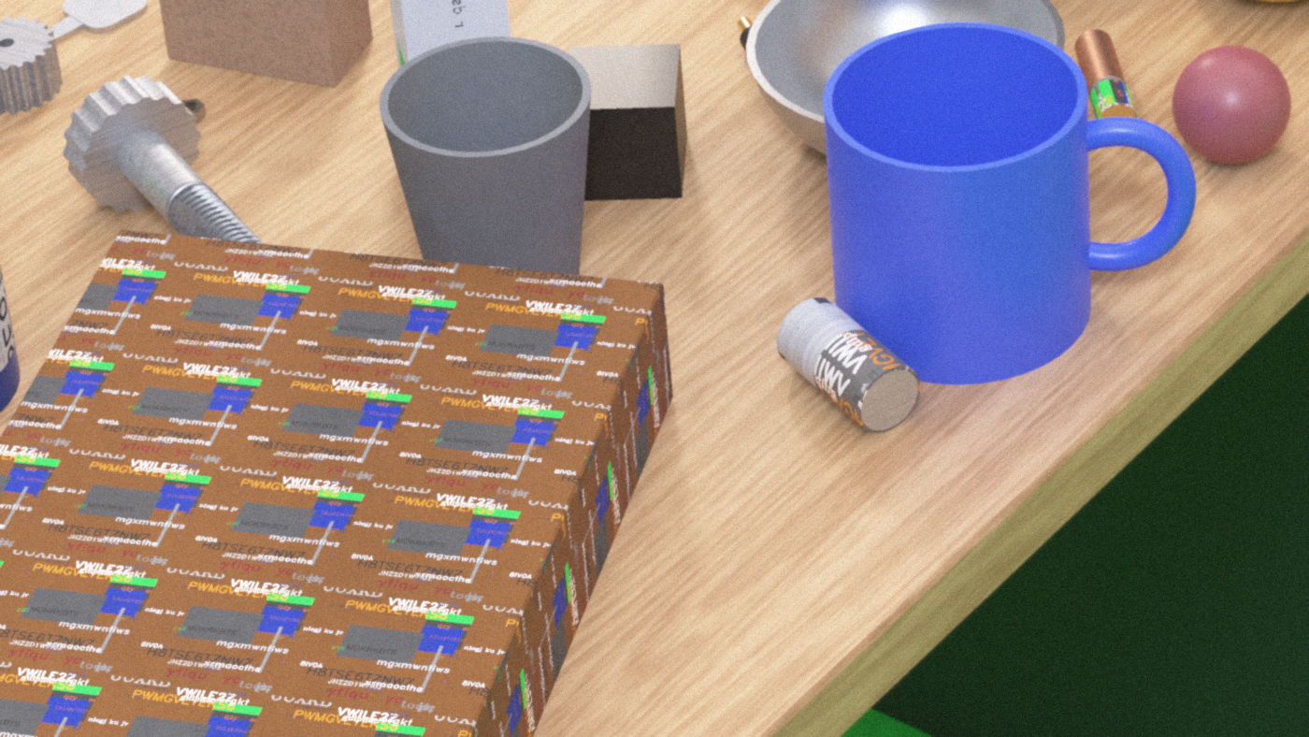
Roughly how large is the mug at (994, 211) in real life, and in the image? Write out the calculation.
Actual size ≈ 11.9 cm
Endpoints: (836, 69), (1090, 298)
Apparent size = √((1090 − 836)² + (298 − 69)²) = 342 px
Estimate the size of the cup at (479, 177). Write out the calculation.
Actual size ≈ 8.4 cm
Endpoints: (474, 264), (489, 36)
Apparent size = √((489 − 474)² + (264 − 36)²) = 228 px
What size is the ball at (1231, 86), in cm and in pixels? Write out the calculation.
Actual size ≈ 4.2 cm
Endpoints: (1231, 45), (1231, 163)
Apparent size = 163 − 45 = 118 px
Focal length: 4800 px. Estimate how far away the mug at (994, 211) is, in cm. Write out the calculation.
Distance = focal length × actual size ÷ apparent size = 4800 × 11.9 ÷ 342 = 167.0 cm
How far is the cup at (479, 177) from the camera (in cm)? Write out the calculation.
Distance = focal length × actual size ÷ apparent size = 4800 × 8.4 ÷ 228 = 176.8 cm
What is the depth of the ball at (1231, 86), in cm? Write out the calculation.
Distance = focal length × actual size ÷ apparent size = 4800 × 4.2 ÷ 118 = 170.8 cm
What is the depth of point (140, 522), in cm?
154.3
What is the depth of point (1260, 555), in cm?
228.3
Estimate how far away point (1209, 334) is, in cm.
167.2
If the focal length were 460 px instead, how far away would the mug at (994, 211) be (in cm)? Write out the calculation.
Distance = focal length × actual size ÷ apparent size = 460 × 11.9 ÷ 342 = 16.0 cm
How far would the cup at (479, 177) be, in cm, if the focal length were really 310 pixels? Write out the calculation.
Distance = focal length × actual size ÷ apparent size = 310 × 8.4 ÷ 228 = 11.4 cm
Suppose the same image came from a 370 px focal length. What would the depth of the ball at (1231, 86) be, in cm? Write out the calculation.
Distance = focal length × actual size ÷ apparent size = 370 × 4.2 ÷ 118 = 13.2 cm
